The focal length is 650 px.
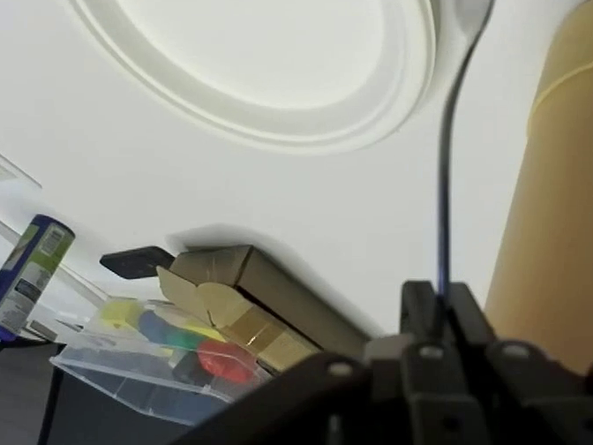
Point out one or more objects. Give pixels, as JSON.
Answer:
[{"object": "metal spoon-like utensil", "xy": [445, 169]}]

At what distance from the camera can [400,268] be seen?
54.0cm

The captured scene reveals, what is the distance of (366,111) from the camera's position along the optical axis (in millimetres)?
368

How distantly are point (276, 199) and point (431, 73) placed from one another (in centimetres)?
22.0

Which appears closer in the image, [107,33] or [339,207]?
[107,33]

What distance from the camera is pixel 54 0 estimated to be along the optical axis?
1.338 ft

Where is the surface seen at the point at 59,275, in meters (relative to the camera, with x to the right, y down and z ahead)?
(-0.325, 0.073, 0.897)

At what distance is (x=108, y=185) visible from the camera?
2.005 feet

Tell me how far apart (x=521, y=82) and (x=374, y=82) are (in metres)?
0.08

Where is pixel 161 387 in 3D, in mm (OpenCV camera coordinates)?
(-198, 244, 951)

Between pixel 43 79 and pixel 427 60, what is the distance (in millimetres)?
311

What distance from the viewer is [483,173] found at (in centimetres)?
39.5

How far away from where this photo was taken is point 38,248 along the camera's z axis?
28.29 inches

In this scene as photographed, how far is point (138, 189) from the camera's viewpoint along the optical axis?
0.59 metres

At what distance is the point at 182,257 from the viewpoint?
0.68m

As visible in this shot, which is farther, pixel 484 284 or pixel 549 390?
pixel 484 284

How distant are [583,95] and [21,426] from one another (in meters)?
1.43

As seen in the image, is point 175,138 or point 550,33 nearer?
point 550,33
